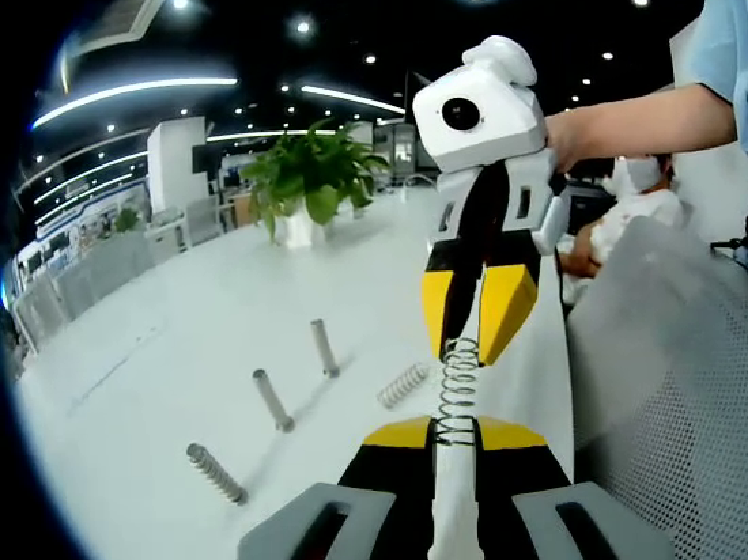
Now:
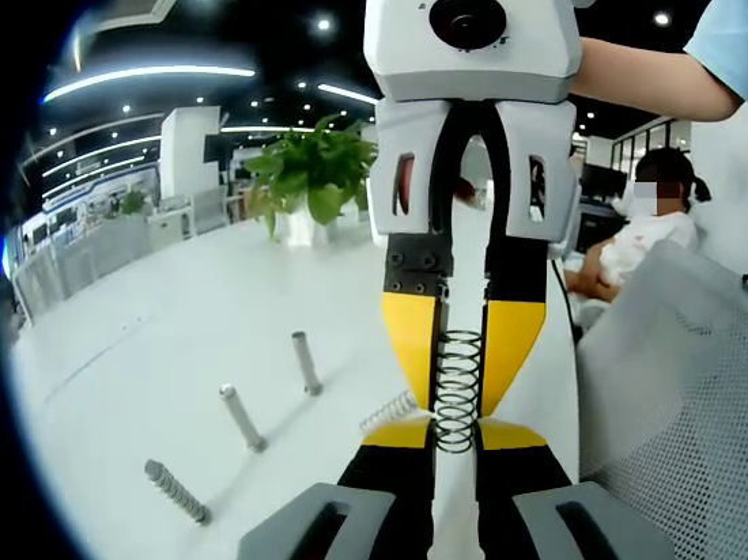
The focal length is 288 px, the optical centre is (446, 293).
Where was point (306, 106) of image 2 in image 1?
[290, 109]
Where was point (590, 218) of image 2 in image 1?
[580, 200]
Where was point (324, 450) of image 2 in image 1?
[347, 423]
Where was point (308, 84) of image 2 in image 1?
[290, 87]
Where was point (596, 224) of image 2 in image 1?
[586, 206]
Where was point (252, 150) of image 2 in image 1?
[239, 156]
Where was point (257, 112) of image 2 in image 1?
[242, 118]
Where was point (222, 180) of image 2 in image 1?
[212, 189]
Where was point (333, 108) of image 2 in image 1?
[318, 108]
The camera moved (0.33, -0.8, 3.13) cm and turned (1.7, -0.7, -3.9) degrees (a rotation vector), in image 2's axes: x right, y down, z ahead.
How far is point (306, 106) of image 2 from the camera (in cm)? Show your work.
In image 1: (290, 109)
Lens distortion: too large to triangulate
Depth by eye ~ 440.5 cm
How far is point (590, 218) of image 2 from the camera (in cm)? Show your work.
In image 1: (580, 200)
Lens distortion: too large to triangulate
Depth by eye ~ 235.1 cm
